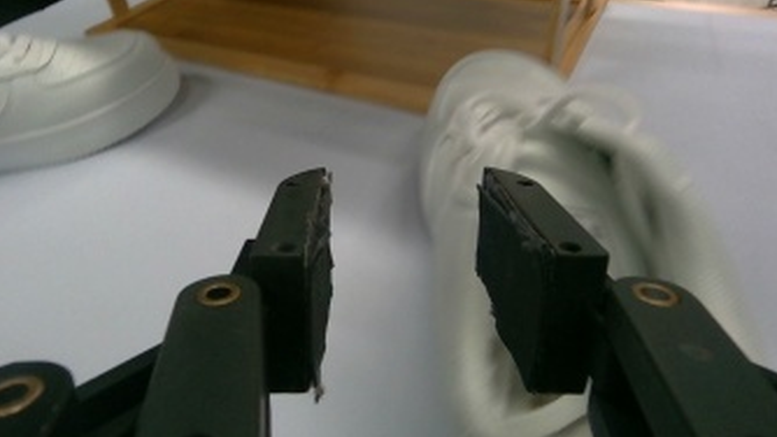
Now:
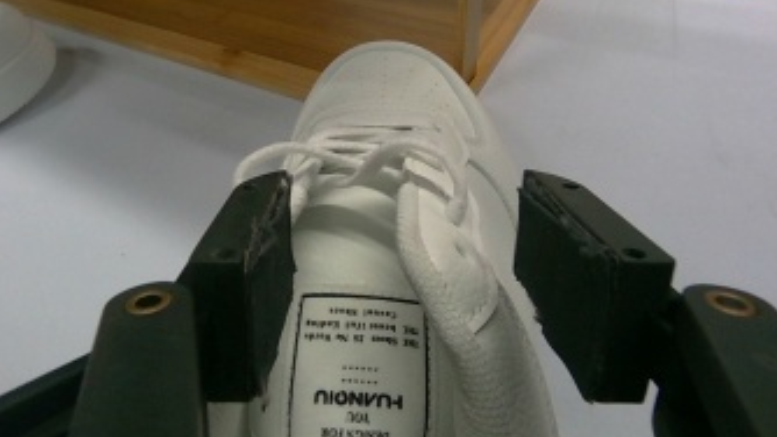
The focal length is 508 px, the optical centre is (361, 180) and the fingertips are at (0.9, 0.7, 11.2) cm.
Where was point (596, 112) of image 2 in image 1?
[662, 115]
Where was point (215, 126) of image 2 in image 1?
[330, 132]
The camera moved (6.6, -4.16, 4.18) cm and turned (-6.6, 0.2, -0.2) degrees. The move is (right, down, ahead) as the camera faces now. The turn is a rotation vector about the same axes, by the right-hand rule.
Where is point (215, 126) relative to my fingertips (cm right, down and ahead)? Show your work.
Same point in image 1: (330, 132)
Lens distortion: small
With the camera's turn undone = (330, 132) rotated by (6.6, -0.2, 0.2) degrees = (328, 72)
Parallax in x = 328 - 215 = 113 px
Pixels from centre = 328 - 361 = -33 px
Depth = (focal length * move right - pixels from centre * move ahead) / parallax = (508 * 6.6 - (-33) * 4.18) / 113 = (3352.8 - (-137.94)) / 113 = 3490.74 / 113 = 30.9 cm
Right of the camera = (x - centre x) * depth / focal length = (215 - 361) * 30.9 / 508 = -8.9 cm
Down from the camera = (y - centre y) * depth / focal length = (126 - 180) * 30.9 / 508 = -3.3 cm
From the fingertips = (right, down, depth) - fingertips = (-8.9, -3.3, 30.9) - (0.9, 0.7, 11.2) = (-9.8, -4.0, 19.7) cm
Between the fingers? no
